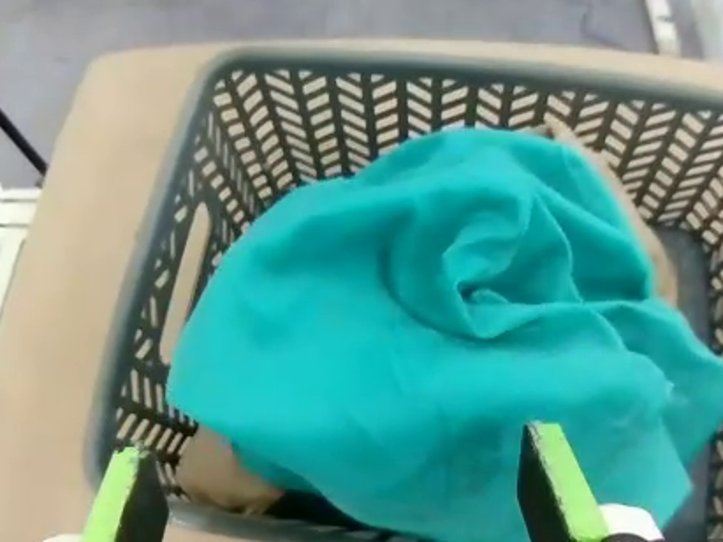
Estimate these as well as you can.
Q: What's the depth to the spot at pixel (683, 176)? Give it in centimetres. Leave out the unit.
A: 32.8
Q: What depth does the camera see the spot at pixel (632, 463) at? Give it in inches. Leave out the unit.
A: 7.9
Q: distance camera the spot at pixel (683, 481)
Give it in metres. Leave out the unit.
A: 0.217
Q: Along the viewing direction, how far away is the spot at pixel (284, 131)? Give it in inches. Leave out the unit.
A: 14.0
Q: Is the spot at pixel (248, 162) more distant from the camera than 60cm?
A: no
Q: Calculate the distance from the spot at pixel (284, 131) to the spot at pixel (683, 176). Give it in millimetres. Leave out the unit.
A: 228
